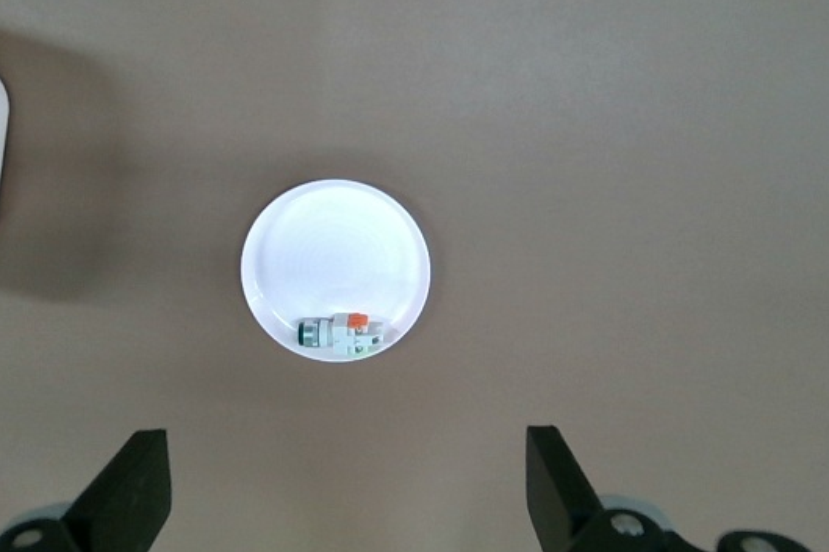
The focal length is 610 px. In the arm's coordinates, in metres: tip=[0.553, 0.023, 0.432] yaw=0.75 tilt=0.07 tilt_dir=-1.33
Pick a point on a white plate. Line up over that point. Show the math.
White plate: pixel (333, 247)
Where the gripper would land: (388, 201)
Offset right in the image ≈ -0.054 m
Offset up in the image ≈ -0.048 m
Image right, in the arm's axes = (cos(yaw), sin(yaw)) = (cos(0.75), sin(0.75)) = (0.732, 0.682)
Image up, in the arm's axes = (-sin(yaw), cos(yaw)) = (-0.682, 0.732)
Move = offset right · image right + offset up · image up = -0.054 · (0.732, 0.682) + (-0.048) · (-0.682, 0.732) = (-0.007, -0.072) m
New position = tip + move = (0.553, 0.023) + (-0.007, -0.072) = (0.546, -0.049) m
Distance to move = √((-0.007)² + (-0.072)²) = 0.072 m
Lined up already (within 0.02 m)? 0.072 ≥ 0.02, so no
